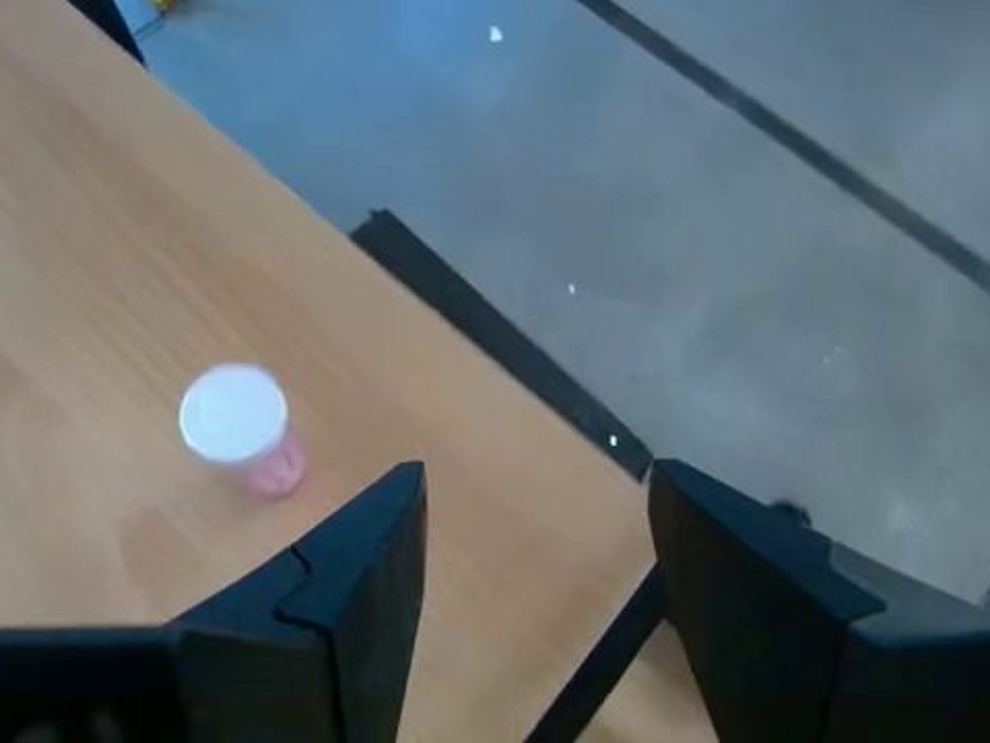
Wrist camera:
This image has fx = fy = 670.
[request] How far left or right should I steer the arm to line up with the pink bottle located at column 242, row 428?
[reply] Left by 73mm.
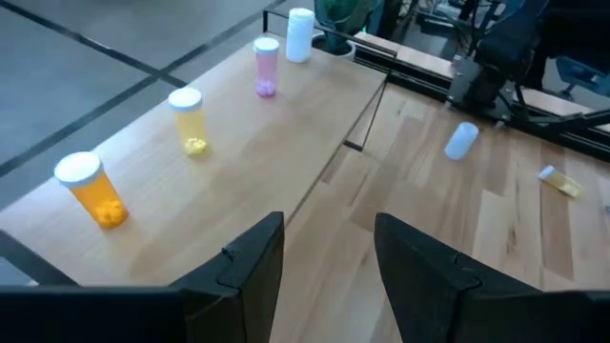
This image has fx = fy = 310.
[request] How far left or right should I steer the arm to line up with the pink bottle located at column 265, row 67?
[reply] Left by 57mm.
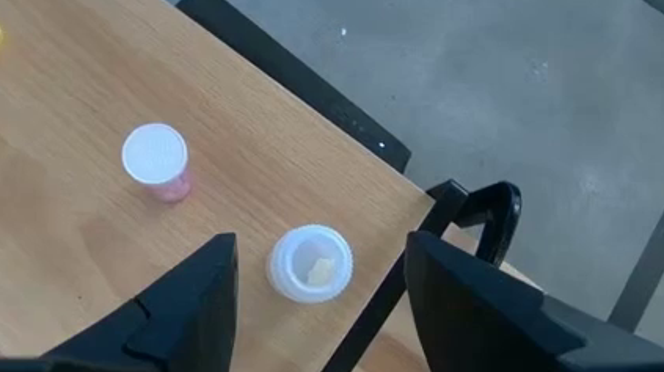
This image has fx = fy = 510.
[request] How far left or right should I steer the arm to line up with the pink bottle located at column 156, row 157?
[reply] Left by 63mm.
